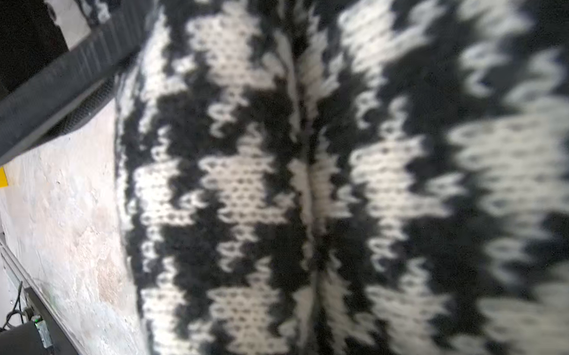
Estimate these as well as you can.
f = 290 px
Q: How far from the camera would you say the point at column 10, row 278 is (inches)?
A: 19.8in
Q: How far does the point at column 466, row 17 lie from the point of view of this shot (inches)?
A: 2.2in
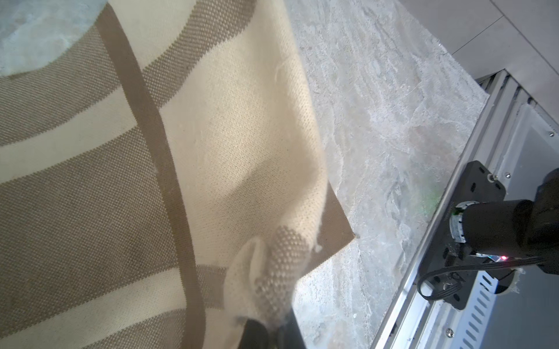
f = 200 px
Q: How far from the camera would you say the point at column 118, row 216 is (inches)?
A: 6.9in
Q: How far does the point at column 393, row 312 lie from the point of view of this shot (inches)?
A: 9.5in
